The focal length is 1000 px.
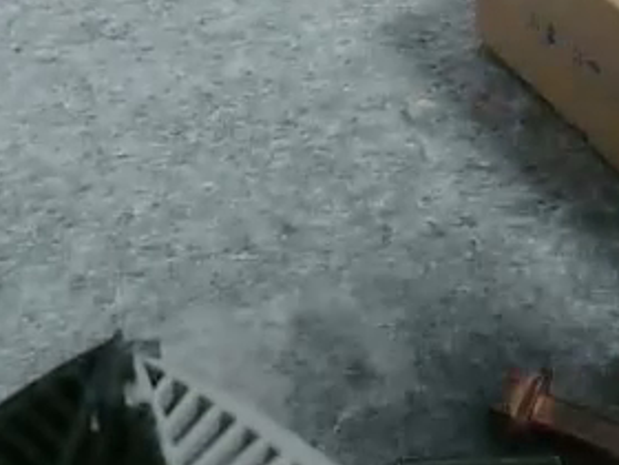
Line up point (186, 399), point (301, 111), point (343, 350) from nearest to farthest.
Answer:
point (186, 399), point (343, 350), point (301, 111)

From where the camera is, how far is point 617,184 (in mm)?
291

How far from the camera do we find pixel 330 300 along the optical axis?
0.270m

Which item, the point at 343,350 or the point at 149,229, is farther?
the point at 149,229

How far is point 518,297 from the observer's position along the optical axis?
10.37 inches

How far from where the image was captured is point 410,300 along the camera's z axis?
10.51 inches

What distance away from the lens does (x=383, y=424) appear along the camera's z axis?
239 mm

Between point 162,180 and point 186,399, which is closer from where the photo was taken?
point 186,399

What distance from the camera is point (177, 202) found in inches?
12.18

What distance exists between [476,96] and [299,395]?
0.428ft

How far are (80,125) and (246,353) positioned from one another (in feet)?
0.431

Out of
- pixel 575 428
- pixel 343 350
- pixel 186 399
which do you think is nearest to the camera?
pixel 186 399

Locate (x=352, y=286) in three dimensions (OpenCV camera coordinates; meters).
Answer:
(0.011, 0.015, 0.272)

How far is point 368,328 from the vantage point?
261 mm

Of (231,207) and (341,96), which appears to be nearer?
(231,207)

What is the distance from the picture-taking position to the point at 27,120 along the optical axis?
35.5cm

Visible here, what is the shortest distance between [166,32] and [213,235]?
0.125m

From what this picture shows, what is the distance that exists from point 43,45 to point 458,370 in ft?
0.759

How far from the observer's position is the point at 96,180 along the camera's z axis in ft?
1.063

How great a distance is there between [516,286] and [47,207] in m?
0.148

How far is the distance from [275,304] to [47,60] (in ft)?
0.562

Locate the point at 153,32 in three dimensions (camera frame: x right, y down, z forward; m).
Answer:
(-0.061, -0.079, 0.389)

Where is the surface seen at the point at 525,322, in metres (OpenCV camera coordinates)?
(0.053, 0.022, 0.257)
